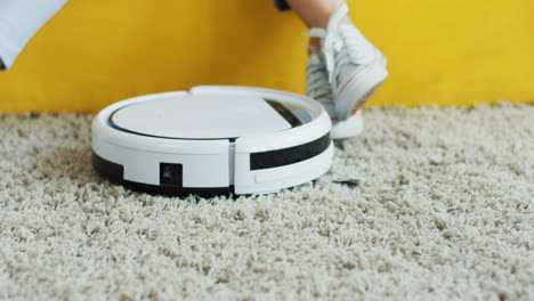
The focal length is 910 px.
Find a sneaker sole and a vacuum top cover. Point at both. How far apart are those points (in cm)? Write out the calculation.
Sneaker sole: pixel (359, 89), depth ≈ 129.4 cm
Vacuum top cover: pixel (201, 118), depth ≈ 121.6 cm
Gap in the image plane ≈ 22.4 cm
Depth gap = 129.4 - 121.6 = 7.8 cm
Total distance = √(gap in the image plane² + depth gap²) = √(22.4² + 7.8²) = 23.7 cm
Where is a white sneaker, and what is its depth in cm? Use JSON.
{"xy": [326, 98], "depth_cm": 139.3}
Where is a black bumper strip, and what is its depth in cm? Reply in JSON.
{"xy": [160, 189], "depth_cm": 115.4}
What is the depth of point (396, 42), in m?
1.57
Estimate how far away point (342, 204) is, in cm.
114.4
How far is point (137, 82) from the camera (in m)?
1.56
